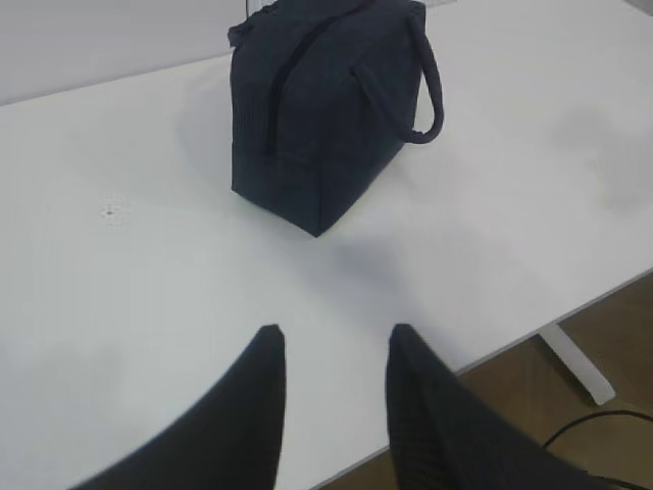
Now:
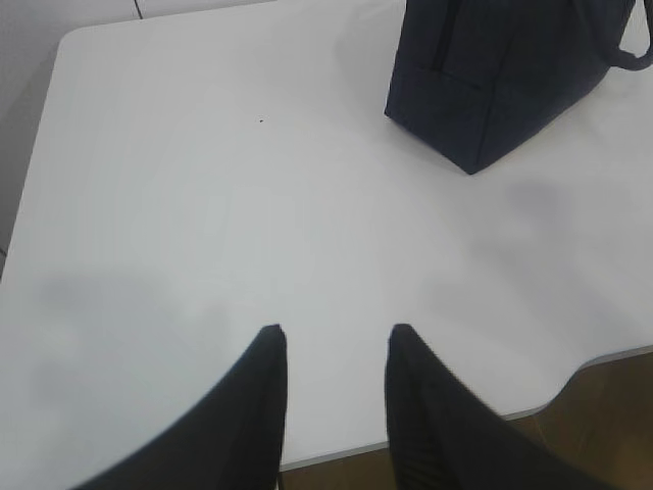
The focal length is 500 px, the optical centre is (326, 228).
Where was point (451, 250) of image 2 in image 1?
[311, 312]
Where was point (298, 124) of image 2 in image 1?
[147, 208]
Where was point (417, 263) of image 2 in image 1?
[283, 331]
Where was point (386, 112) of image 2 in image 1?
[232, 189]
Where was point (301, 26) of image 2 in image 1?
[133, 104]
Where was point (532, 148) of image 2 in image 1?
[362, 205]
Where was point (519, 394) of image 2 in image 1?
hidden
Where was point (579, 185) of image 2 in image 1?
[403, 233]
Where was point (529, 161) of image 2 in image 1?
[362, 217]
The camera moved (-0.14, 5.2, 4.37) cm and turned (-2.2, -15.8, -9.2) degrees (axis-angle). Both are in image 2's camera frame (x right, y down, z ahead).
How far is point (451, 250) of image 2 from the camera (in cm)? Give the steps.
In image 1: (311, 312)
Lens distortion: small
With the camera's turn undone = (311, 312) rotated by (2.2, 15.8, 9.2) degrees = (438, 302)
Shift in y = 302 - 250 = 52 px
Pixels from centre = 302 - 228 = 74 px
Depth = (focal length * move down - pixels from centre * move ahead) / shift = (500 * 5.2 - 74 * 4.37) / 52 = (2600 - 323.38) / 52 = 2276.62 / 52 = 43.8 cm
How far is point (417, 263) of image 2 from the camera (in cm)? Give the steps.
In image 1: (283, 331)
Lens distortion: small
With the camera's turn undone = (283, 331) rotated by (2.2, 15.8, 9.2) degrees = (407, 315)
Shift in y = 315 - 263 = 52 px
Pixels from centre = 315 - 228 = 87 px
Depth = (focal length * move down - pixels from centre * move ahead) / shift = (500 * 5.2 - 87 * 4.37) / 52 = (2600 - 380.19) / 52 = 2219.81 / 52 = 42.7 cm
